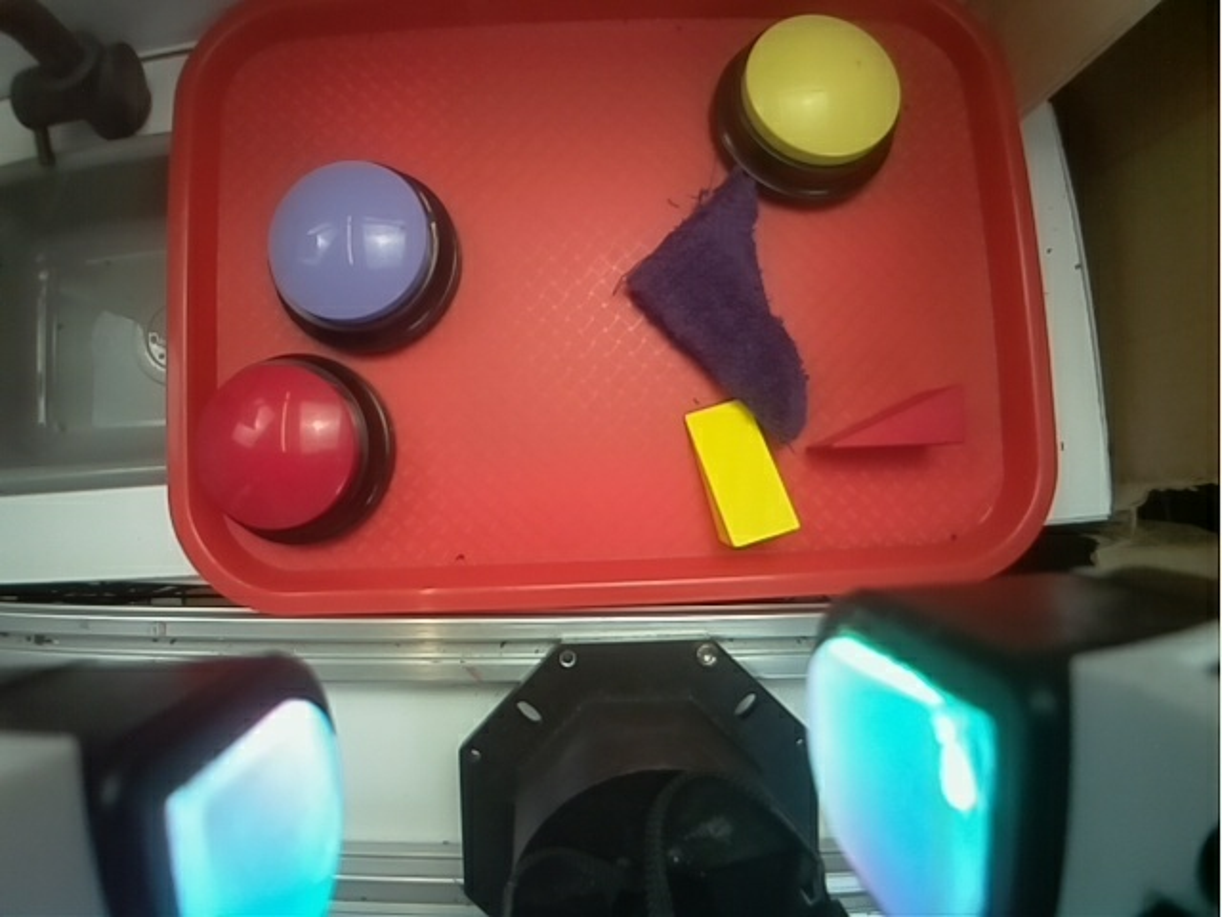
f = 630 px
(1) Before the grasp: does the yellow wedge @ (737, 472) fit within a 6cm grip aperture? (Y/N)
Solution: Y
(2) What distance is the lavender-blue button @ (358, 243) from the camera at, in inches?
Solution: 10.1in
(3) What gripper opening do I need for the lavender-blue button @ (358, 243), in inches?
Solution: 2.8in
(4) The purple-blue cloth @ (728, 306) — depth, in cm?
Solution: 27.6cm
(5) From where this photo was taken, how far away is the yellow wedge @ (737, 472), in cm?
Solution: 27.6cm
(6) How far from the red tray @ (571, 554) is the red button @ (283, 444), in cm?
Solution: 13.1cm
